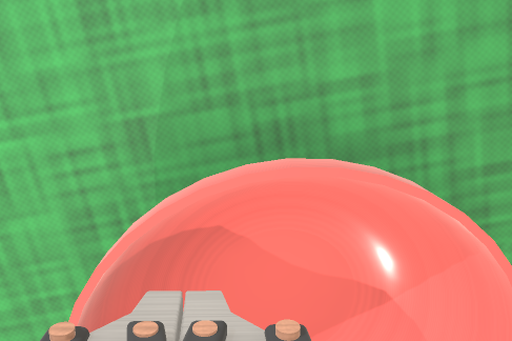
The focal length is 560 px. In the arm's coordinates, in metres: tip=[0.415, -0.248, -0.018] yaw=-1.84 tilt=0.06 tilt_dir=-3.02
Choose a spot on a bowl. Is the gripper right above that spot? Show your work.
Bowl: pixel (333, 272)
Spot straight below the gripper: (196, 192)
Error right in the picture ≈ 0.057 m
Error up in the picture ≈ -0.053 m
Picture right, in the arm's axes = (cos(yaw), sin(yaw)) = (cos(-1.84), sin(-1.84)) = (-0.266, -0.964)
Picture up, in the arm's axes = (-sin(yaw), cos(yaw)) = (0.964, -0.266)
Move = error right × picture right + error up × picture up = 0.057 × (-0.266, -0.964) + (-0.053) × (0.964, -0.266) = (-0.066, -0.041) m
Goal = tip + move = (0.415, -0.248) + (-0.066, -0.041) = (0.349, -0.289) m
Length of the move = √((-0.066)² + (-0.041)²) = 0.078 m
Lined up (within 0.02 m)? 0.078 ≥ 0.02, so no
